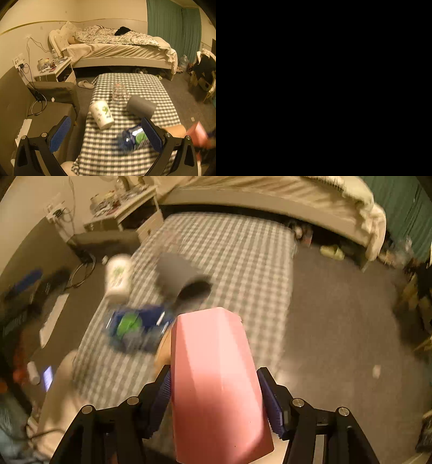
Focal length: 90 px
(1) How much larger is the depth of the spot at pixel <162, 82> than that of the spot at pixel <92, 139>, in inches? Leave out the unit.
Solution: 42.8
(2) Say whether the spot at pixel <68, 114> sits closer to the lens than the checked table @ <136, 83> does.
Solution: No
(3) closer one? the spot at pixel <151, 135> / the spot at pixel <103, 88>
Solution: spot at pixel <151, 135>
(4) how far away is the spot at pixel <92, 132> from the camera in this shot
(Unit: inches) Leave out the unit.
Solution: 10.2
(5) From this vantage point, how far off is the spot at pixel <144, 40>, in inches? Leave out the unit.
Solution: 41.6
